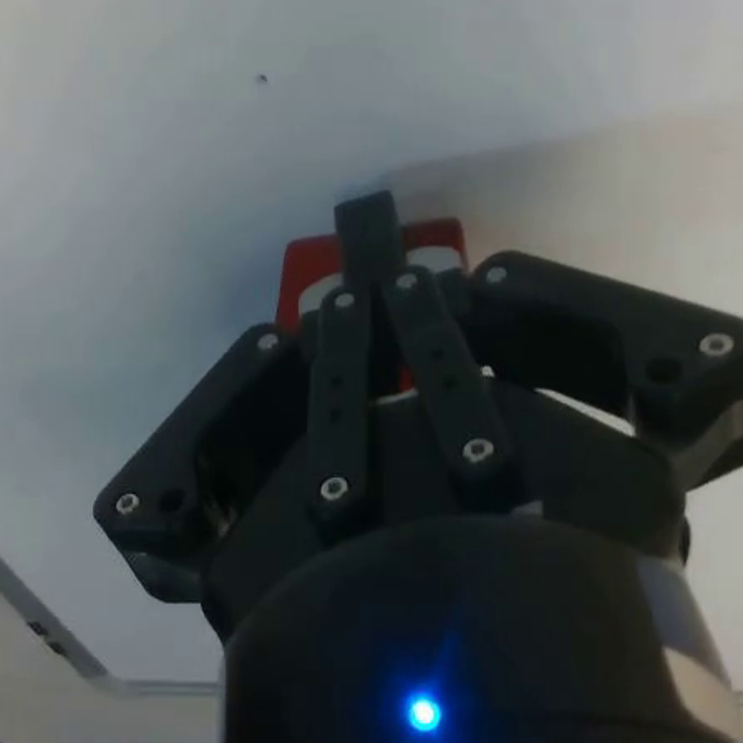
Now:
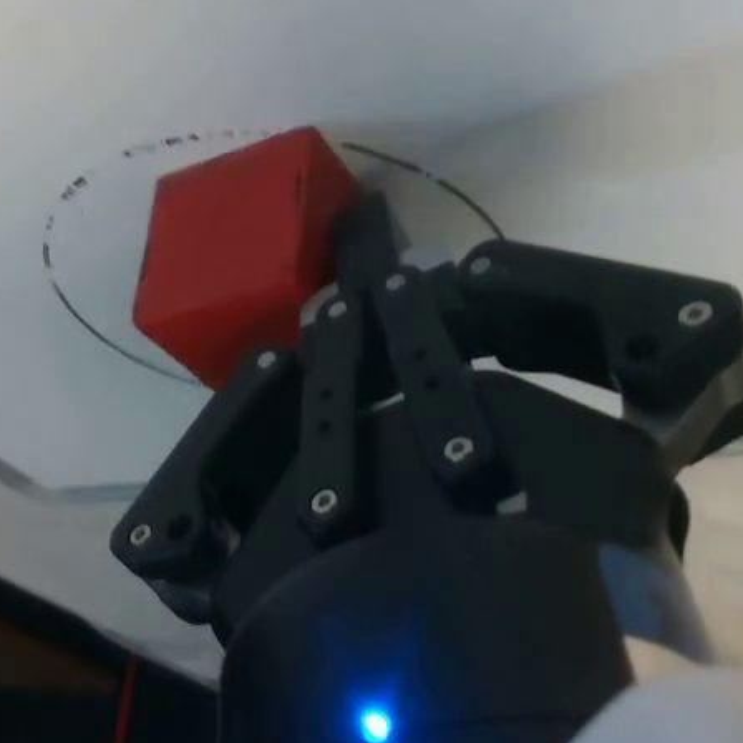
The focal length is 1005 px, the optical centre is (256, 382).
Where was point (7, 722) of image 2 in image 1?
out of view
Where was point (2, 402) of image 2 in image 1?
[123, 609]
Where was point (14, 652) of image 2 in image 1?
out of view
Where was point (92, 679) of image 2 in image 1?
out of view
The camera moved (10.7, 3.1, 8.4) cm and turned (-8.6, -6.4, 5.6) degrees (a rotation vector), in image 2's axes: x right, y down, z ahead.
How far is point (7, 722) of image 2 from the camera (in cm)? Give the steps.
Match in image 1: out of view, so can't triangulate
Depth ≈ 121.0 cm
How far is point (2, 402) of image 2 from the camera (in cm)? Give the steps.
Match in image 1: (123, 609)
Lens distortion: small
Corrected for the turn = (123, 609) rotated by (8.6, 6.4, -5.6) degrees = (253, 460)
Shift in x = 253 - 2 = 251 px
Pixels from centre = 253 - 256 = -3 px
Depth = (focal length * move right - pixels from centre * move ahead) / shift = (1005 * 10.7 - (-3) * 8.4) / 251 = (10753.5 - (-25.2)) / 251 = 10778.7 / 251 = 42.9 cm
